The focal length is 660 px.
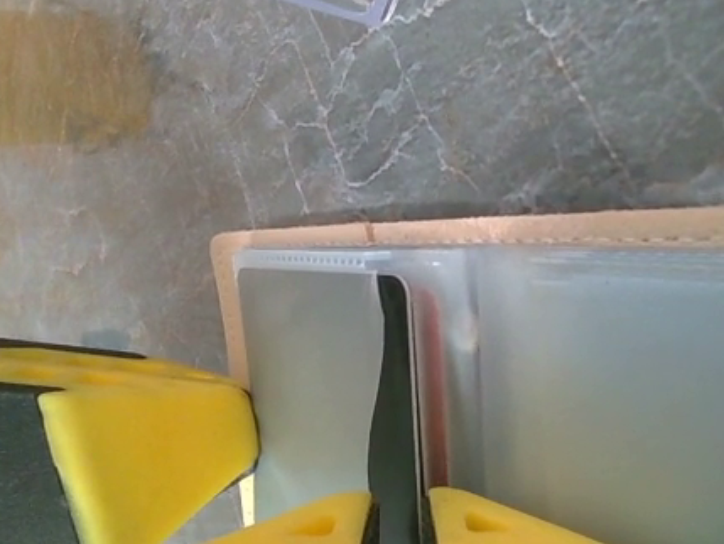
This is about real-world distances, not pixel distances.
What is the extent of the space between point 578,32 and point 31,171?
11.64 inches

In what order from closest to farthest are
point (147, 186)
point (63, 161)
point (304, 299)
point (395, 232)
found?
1. point (395, 232)
2. point (304, 299)
3. point (147, 186)
4. point (63, 161)

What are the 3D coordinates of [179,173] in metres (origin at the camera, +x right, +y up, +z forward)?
(-0.046, 0.025, 0.171)

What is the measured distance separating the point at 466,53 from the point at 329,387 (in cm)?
6.6

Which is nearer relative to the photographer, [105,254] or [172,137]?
[172,137]

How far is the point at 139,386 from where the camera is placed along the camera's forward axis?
0.126m

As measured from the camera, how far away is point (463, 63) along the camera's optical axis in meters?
0.087

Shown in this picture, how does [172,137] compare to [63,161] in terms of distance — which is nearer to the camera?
[172,137]

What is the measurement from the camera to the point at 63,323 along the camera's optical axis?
0.314 metres

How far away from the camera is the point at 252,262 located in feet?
0.472

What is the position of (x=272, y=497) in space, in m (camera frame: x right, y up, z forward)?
(-0.020, -0.051, 0.151)

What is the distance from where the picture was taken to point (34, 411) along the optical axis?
0.111 meters

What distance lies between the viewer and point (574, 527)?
0.082 m

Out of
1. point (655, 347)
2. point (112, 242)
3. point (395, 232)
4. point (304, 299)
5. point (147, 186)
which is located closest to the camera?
point (655, 347)

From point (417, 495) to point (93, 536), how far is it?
0.182ft

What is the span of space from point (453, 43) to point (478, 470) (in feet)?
0.197

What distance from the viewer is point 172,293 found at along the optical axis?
0.621 feet

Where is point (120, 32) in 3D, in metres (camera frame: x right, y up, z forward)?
(-0.068, 0.067, 0.188)

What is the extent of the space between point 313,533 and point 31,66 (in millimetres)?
264

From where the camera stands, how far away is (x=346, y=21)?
10.5 cm

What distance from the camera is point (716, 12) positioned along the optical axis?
6.0cm

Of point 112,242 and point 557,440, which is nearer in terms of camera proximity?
point 557,440

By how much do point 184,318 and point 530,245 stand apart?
0.414 ft
